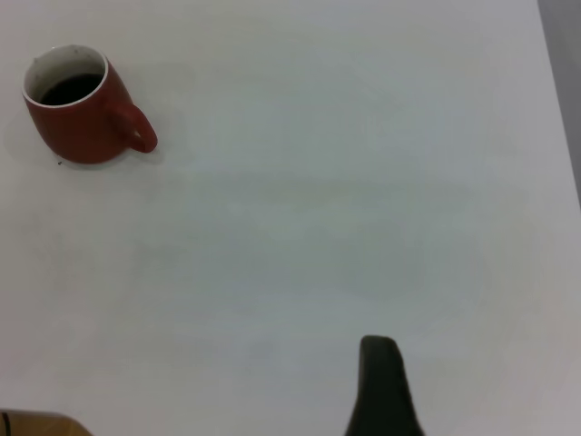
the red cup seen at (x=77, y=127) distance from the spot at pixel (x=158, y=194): 9.8cm
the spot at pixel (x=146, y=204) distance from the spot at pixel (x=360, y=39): 32.3cm
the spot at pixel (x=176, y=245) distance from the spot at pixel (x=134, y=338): 9.5cm
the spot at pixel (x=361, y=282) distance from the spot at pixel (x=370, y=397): 41.8cm
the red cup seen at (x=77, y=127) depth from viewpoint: 52.5cm
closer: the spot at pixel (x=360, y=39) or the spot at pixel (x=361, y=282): The spot at pixel (x=361, y=282)
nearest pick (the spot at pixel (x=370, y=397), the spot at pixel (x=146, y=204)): The spot at pixel (x=370, y=397)
